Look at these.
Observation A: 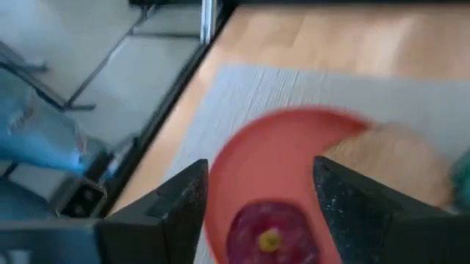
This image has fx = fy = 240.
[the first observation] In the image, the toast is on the right.
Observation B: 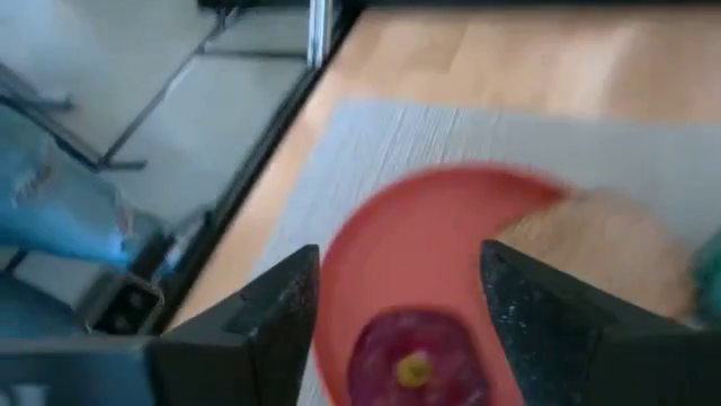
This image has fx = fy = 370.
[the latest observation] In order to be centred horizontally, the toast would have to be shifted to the left.
